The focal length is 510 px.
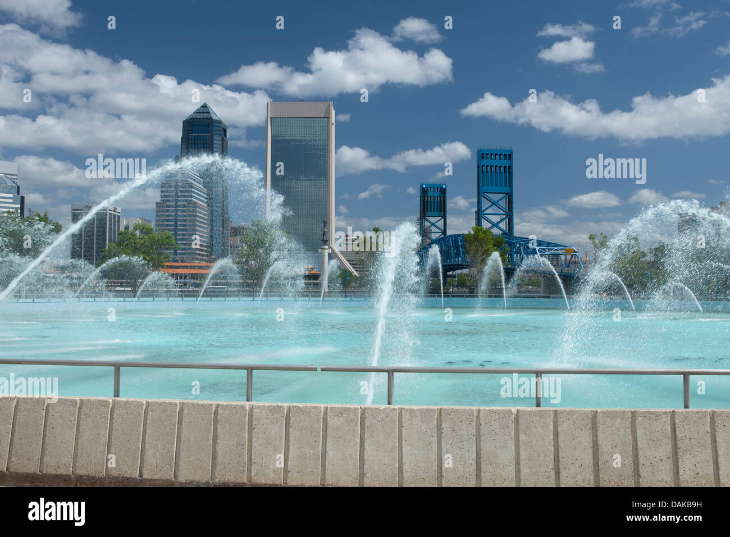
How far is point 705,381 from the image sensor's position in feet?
27.6

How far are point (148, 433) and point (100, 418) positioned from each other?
1.70 ft

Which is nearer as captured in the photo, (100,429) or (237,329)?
(100,429)

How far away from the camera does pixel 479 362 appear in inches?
530

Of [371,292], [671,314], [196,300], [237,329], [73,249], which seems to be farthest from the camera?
[73,249]

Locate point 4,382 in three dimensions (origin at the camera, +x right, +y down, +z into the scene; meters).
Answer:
(-6.17, 1.94, 8.77)

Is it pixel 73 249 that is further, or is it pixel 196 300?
pixel 73 249

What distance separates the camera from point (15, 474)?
494 centimetres

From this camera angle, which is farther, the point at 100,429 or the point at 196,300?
the point at 196,300

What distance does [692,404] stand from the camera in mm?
7141

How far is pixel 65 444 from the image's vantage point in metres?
4.95

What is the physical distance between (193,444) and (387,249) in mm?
30428

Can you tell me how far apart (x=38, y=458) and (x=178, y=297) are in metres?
43.0

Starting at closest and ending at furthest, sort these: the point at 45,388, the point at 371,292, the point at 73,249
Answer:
the point at 45,388 < the point at 371,292 < the point at 73,249

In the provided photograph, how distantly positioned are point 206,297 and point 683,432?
43.5m

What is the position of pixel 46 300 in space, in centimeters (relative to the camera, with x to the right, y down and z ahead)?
(-2211, 224, 3556)

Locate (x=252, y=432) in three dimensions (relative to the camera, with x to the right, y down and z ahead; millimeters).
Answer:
(-1053, 1536, 4793)

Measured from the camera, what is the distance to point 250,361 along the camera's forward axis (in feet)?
43.4

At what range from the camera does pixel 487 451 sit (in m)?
4.69

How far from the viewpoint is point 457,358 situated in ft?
47.1

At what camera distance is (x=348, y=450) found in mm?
4719

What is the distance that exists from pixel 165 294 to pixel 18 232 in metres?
22.5

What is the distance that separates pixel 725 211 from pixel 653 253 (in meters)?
34.3
